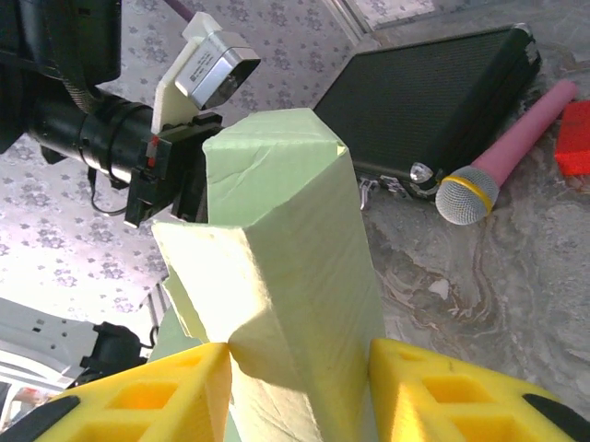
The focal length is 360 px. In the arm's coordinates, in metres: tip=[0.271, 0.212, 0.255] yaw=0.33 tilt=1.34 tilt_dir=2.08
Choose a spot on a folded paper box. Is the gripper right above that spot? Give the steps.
Folded paper box: pixel (295, 249)
Where the gripper would land: (300, 357)
Gap right in the picture ≈ 0.024 m
Gap up in the picture ≈ 0.000 m
Picture right, in the arm's axes = (cos(yaw), sin(yaw)) = (cos(0.33), sin(0.33)) = (0.946, 0.324)
Picture up, in the arm's axes = (-sin(yaw), cos(yaw)) = (-0.324, 0.946)
Move = gap right * picture right + gap up * picture up = 0.024 * (0.946, 0.324) + 0.000 * (-0.324, 0.946) = (0.023, 0.008) m
New position = tip + move = (0.271, 0.212) + (0.023, 0.008) = (0.294, 0.220) m
Distance to move = sqrt(0.023^2 + 0.008^2) = 0.024 m
Lined up (within 0.02 m)? 0.024 >= 0.02, so no
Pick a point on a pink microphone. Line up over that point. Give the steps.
Pink microphone: pixel (502, 161)
Where the gripper would land: (300, 357)
Gap right in the picture ≈ 0.091 m
Gap up in the picture ≈ 0.239 m
Picture right, in the arm's axes = (cos(yaw), sin(yaw)) = (cos(0.33), sin(0.33)) = (0.946, 0.324)
Picture up, in the arm's axes = (-sin(yaw), cos(yaw)) = (-0.324, 0.946)
Move = gap right * picture right + gap up * picture up = 0.091 * (0.946, 0.324) + 0.239 * (-0.324, 0.946) = (0.009, 0.256) m
New position = tip + move = (0.271, 0.212) + (0.009, 0.256) = (0.280, 0.468) m
Distance to move = sqrt(0.009^2 + 0.256^2) = 0.256 m
Lined up already (within 0.02 m)? 0.256 >= 0.02, so no
